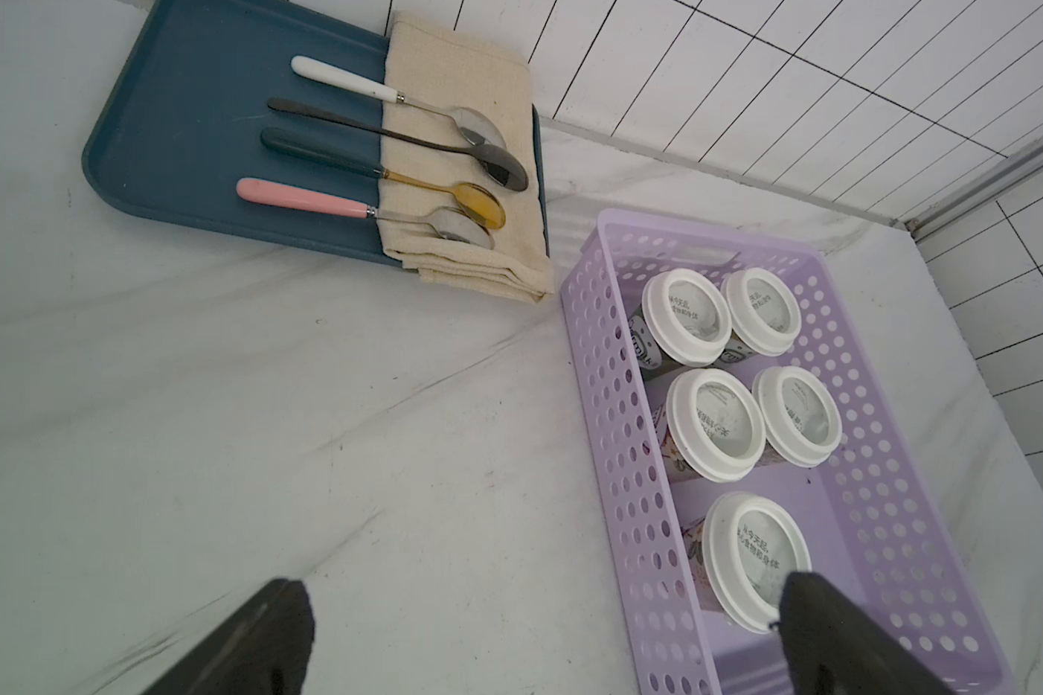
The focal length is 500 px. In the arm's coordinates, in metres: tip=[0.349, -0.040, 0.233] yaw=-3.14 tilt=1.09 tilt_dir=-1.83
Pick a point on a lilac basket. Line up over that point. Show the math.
Lilac basket: at (611, 451)
Going straight down, the gripper lands at: (346, 628)
Gap right in the image ~ 0.152 m
Gap up in the image ~ 0.099 m
Image right, in the arm's axes = (cos(yaw), sin(yaw)) = (cos(-3.14), sin(-3.14)) = (-1.000, -0.002)
Image up, in the arm's axes = (-sin(yaw), cos(yaw)) = (0.002, -1.000)
Move = gap right * image right + gap up * image up = 0.152 * (-1.000, -0.002) + 0.099 * (0.002, -1.000) = (-0.152, -0.099) m
Goal = tip + move = (0.349, -0.040) + (-0.152, -0.099) = (0.197, -0.139) m
Length of the move = sqrt((-0.152)**2 + (-0.099)**2) = 0.181 m
Lined up before the move (within 0.02 m)? 0.181 >= 0.02, so no
